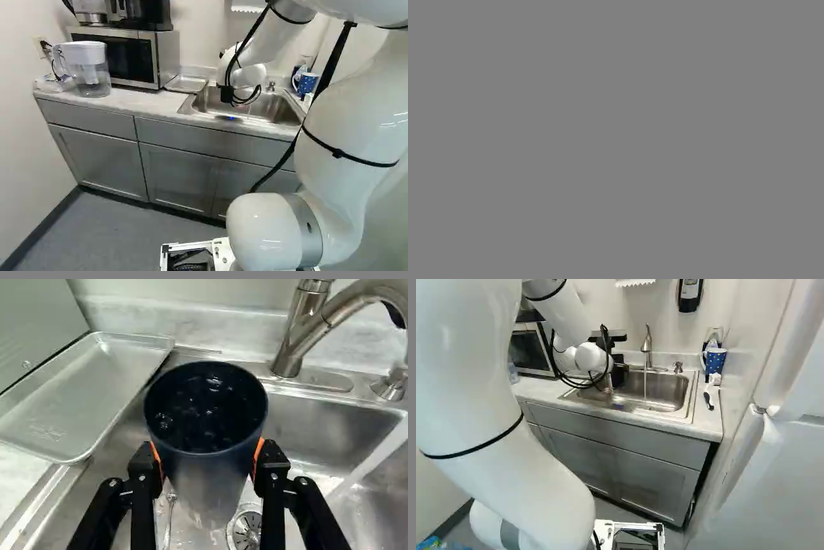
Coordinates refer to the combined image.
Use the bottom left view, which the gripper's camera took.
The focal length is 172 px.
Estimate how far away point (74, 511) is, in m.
0.191
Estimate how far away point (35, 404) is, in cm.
28.3
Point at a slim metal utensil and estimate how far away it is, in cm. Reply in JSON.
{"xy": [168, 528], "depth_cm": 34.4}
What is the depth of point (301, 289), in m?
0.241
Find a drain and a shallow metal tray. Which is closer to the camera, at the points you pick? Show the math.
Drain: pixel (248, 536), depth ≈ 34.9 cm
Shallow metal tray: pixel (69, 403), depth ≈ 28.8 cm
Depths: 28.8 < 34.9
Closer to the camera: shallow metal tray
